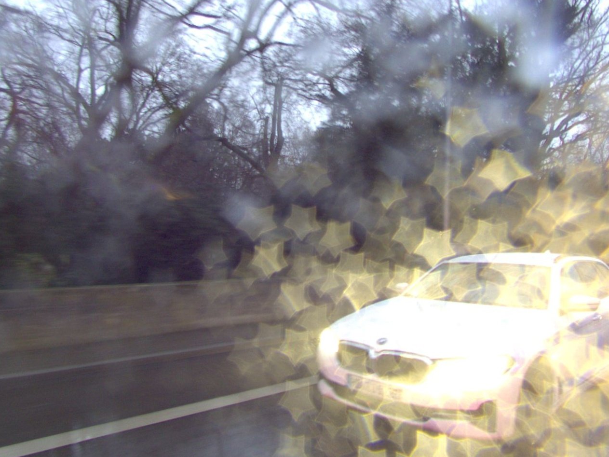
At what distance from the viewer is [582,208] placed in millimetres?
24267

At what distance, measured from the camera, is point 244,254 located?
9.84m

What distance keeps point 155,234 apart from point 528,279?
6140 mm

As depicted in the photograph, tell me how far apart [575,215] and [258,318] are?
20.0 meters

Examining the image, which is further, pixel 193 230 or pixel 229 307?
pixel 193 230

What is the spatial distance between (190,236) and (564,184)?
70.3 ft

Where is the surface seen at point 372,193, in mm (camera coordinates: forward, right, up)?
(12767, 1753, 870)

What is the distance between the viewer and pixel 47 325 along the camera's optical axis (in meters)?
6.01

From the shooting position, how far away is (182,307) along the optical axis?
743 cm

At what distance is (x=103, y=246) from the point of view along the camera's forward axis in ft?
28.6

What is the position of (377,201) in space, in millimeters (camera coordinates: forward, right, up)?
(12912, 1917, 685)

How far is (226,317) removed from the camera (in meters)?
8.08

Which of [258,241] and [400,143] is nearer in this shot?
[258,241]

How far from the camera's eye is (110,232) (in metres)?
8.81

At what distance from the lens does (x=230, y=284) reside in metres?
8.13

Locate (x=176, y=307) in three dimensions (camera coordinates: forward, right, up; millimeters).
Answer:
(7363, -2015, -1196)

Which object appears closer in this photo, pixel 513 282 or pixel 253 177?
pixel 513 282

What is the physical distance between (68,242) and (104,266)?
1346mm

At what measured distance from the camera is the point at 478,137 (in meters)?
16.8

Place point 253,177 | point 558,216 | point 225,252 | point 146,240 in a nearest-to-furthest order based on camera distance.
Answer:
1. point 146,240
2. point 225,252
3. point 253,177
4. point 558,216

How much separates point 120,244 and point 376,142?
8.17 meters

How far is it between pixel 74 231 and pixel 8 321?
354 cm

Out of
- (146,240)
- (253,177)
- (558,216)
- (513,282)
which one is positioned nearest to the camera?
(513,282)
